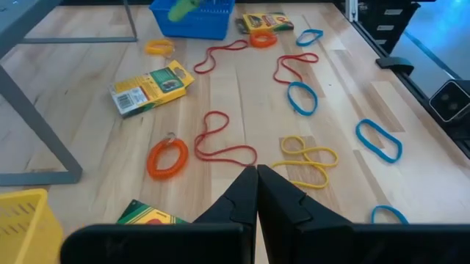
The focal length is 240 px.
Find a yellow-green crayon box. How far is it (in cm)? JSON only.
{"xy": [149, 90], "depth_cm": 34.9}
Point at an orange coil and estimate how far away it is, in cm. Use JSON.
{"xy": [158, 174], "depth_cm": 26.5}
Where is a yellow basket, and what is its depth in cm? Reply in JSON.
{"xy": [31, 232], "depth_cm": 17.1}
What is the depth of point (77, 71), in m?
0.398
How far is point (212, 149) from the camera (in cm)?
29.6
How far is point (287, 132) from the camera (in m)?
0.317
